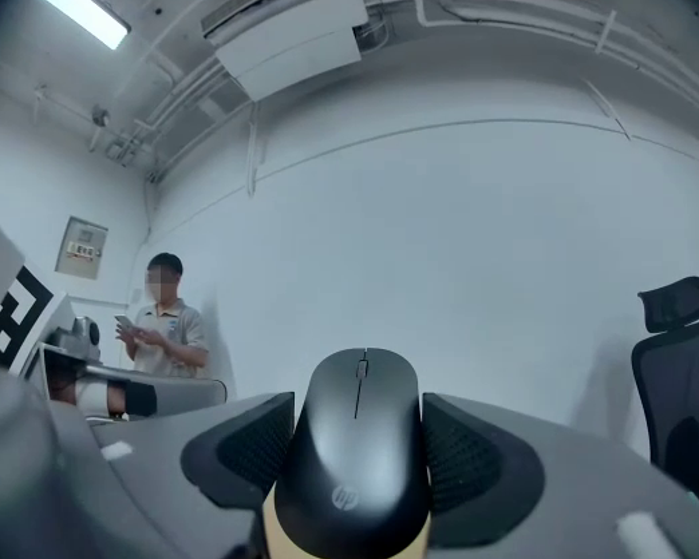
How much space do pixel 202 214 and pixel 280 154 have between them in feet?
2.418

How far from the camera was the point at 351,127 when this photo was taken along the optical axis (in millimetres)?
1056

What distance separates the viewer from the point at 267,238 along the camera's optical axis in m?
1.043

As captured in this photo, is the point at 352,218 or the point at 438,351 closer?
the point at 438,351

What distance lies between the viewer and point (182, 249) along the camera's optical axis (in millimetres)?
1342

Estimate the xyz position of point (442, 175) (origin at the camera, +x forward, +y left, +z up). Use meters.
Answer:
(0.813, -0.408, 0.471)

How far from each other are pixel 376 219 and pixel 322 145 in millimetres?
641

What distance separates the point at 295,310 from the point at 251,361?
0.362 metres

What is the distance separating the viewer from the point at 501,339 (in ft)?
1.961

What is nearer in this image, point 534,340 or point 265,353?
point 534,340

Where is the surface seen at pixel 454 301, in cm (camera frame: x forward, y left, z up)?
(68.6, -38.5, -7.7)

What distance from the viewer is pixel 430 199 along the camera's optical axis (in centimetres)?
80.5

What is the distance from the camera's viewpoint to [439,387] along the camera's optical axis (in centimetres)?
62.8

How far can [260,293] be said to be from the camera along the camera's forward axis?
3.201 ft

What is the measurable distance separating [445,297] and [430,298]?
2.17 inches

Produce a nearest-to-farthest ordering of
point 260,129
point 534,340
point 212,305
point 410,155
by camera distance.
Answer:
1. point 534,340
2. point 410,155
3. point 212,305
4. point 260,129

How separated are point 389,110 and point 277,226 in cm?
93.6

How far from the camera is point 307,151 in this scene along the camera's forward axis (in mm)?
1110

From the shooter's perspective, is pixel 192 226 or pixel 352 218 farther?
pixel 192 226

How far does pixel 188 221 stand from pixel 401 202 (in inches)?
64.37

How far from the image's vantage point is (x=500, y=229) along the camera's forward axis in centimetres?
68.4

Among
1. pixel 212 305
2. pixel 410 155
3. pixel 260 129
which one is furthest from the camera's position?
pixel 260 129

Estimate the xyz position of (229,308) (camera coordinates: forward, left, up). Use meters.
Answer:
(1.029, 0.661, -0.149)
